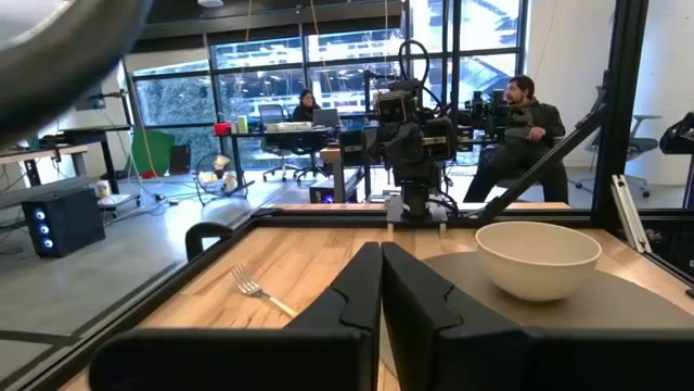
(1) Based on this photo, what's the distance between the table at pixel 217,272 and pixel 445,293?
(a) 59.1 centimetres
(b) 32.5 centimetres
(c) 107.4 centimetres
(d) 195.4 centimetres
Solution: a
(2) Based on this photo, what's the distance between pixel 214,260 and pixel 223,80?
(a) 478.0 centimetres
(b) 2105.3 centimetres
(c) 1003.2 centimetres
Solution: a
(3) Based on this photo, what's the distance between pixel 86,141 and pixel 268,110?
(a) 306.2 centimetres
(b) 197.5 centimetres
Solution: b
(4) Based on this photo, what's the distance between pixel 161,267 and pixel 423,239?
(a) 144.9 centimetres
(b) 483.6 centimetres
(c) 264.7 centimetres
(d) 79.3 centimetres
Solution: c
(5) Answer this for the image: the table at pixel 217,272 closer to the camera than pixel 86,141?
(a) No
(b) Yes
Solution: b
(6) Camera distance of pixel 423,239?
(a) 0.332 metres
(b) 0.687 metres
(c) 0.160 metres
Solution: b
